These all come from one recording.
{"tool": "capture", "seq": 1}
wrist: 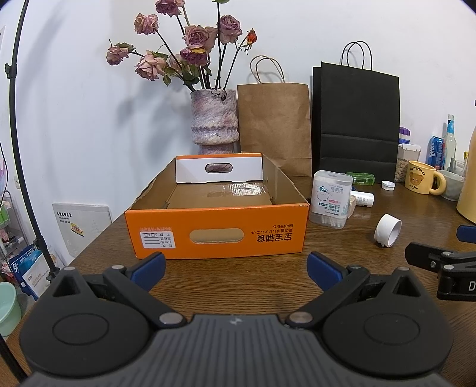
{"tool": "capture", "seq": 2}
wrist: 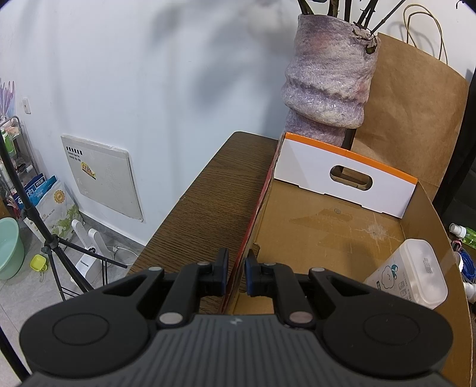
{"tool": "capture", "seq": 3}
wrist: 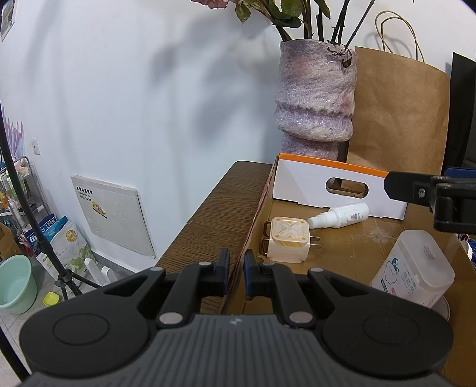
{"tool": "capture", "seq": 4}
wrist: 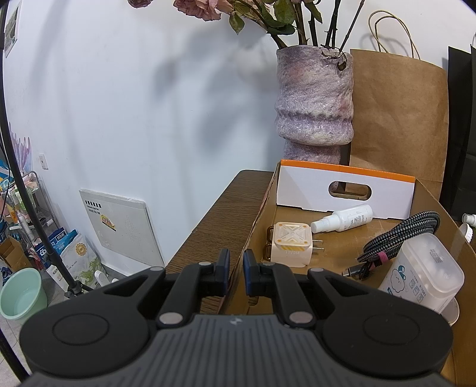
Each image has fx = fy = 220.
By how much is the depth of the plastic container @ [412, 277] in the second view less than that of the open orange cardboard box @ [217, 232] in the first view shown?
5.9 inches
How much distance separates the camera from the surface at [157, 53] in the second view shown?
16.0 inches
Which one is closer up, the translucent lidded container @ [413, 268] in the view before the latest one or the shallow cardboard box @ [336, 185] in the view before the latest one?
the translucent lidded container
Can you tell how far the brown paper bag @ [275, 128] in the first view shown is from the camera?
23.5 inches
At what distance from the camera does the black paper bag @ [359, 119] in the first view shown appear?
20.4 inches
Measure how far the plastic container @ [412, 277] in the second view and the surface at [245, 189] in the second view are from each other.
8.9 inches
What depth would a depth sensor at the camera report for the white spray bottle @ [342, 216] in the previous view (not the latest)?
10.6 inches
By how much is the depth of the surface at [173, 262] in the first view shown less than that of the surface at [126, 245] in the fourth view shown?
23.5 inches
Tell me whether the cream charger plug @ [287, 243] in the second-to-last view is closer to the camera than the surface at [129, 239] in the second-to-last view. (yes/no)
yes
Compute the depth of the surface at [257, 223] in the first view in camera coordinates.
10.2 inches
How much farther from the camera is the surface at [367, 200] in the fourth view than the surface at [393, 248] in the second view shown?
2.0 inches
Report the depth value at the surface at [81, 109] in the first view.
27.3 inches
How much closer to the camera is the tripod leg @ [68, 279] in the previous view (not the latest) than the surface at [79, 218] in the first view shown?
15.6 inches
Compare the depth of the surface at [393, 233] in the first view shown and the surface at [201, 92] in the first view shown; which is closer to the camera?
the surface at [393, 233] in the first view shown
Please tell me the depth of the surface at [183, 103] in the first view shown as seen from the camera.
26.2 inches
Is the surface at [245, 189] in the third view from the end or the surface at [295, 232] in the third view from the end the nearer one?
the surface at [295, 232] in the third view from the end
